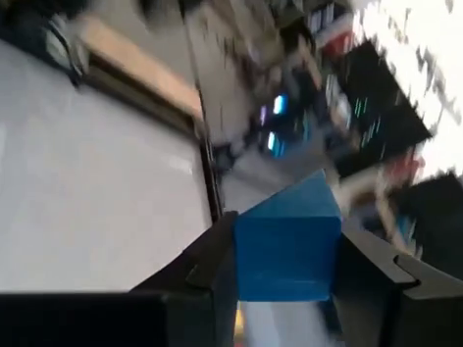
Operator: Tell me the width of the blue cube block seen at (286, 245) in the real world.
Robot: The real-world width of the blue cube block seen at (286, 245) is close to 1.1 inches.
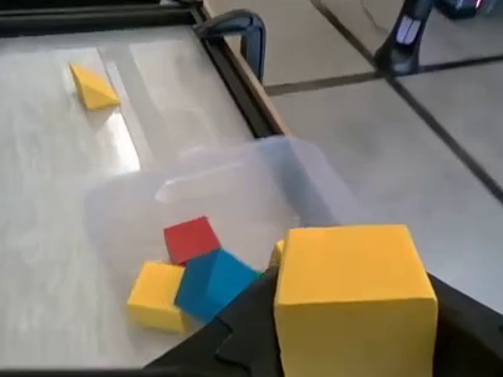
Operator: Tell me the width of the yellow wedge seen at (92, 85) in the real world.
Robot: The real-world width of the yellow wedge seen at (92, 85) is close to 1.0 inches.
